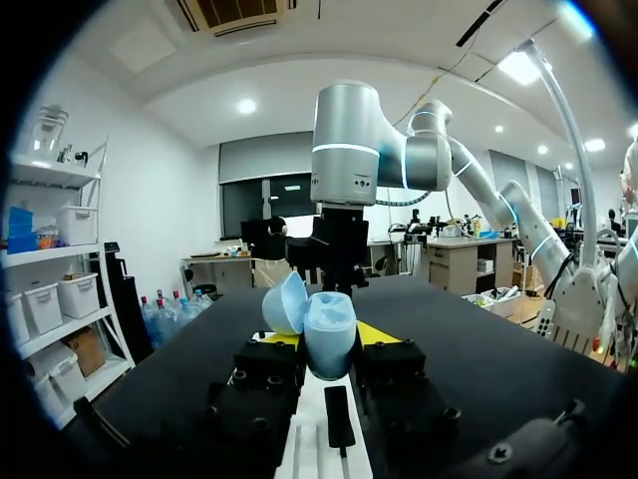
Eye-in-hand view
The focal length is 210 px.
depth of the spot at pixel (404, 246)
I'd estimate 254.3 cm.
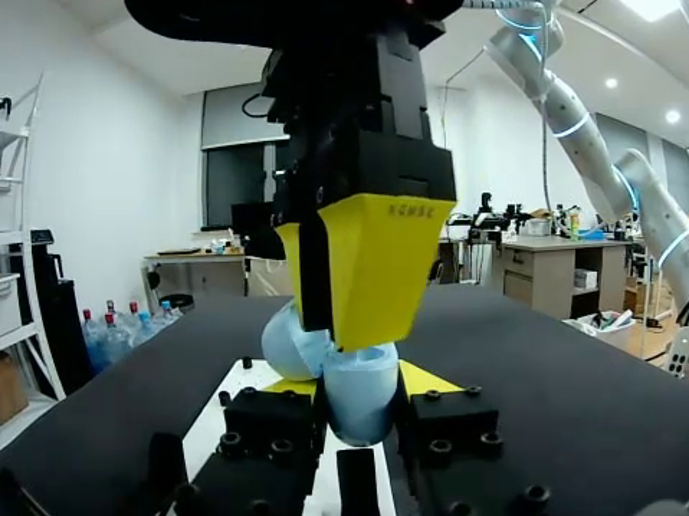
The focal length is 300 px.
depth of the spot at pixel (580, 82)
I'd estimate 206.2 cm.
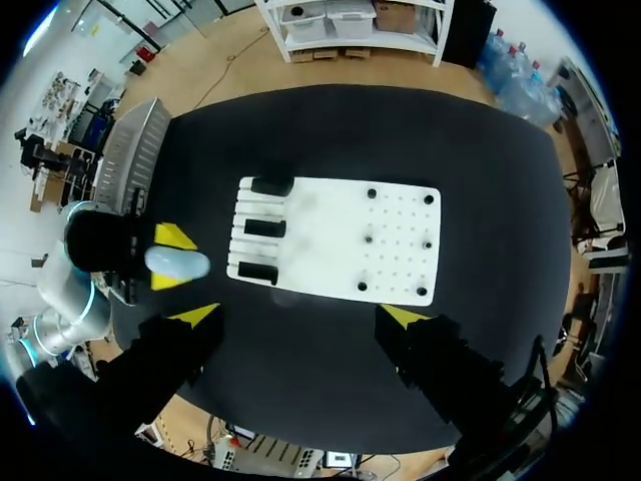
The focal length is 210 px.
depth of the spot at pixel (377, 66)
I'd estimate 107.3 cm.
